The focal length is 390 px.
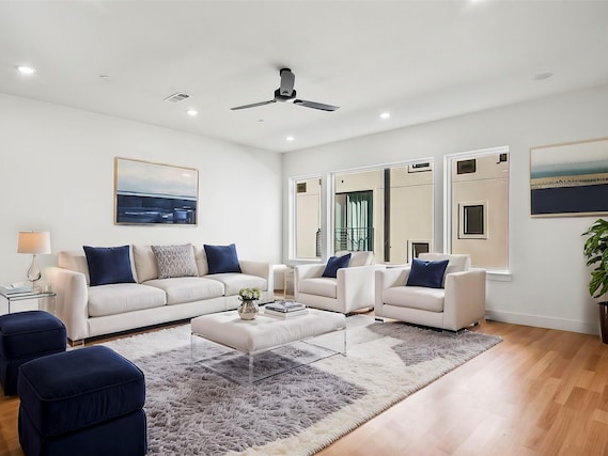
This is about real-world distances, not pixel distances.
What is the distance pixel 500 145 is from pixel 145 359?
4.70 metres

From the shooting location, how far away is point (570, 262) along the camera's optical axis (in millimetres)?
4442

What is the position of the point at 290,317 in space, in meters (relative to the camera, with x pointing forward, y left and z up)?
(3.23, 0.12, -0.75)

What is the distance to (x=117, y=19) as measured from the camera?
9.28ft

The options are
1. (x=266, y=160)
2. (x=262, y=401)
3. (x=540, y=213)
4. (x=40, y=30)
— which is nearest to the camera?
(x=262, y=401)

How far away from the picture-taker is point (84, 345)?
368cm

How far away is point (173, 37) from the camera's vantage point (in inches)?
123

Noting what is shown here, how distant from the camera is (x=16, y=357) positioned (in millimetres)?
2529

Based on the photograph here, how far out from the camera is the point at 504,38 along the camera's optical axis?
3.21m

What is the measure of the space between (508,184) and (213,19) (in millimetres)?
4006

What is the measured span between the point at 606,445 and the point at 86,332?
13.2ft

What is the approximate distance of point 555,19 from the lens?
2.92 metres

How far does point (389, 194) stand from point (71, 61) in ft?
15.7

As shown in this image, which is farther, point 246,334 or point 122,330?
point 122,330

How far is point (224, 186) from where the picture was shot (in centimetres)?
653

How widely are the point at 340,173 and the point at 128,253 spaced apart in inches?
148

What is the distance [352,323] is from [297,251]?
3131 mm

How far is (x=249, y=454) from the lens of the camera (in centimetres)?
189

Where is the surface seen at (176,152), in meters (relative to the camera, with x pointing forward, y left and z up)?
(5.84, 1.95, 1.16)

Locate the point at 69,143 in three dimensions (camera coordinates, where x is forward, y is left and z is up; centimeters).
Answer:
(474, 295, 106)

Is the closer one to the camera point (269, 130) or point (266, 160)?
point (269, 130)

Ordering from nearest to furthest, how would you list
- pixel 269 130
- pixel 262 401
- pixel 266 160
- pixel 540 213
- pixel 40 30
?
pixel 262 401 → pixel 40 30 → pixel 540 213 → pixel 269 130 → pixel 266 160

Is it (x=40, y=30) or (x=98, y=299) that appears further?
(x=98, y=299)
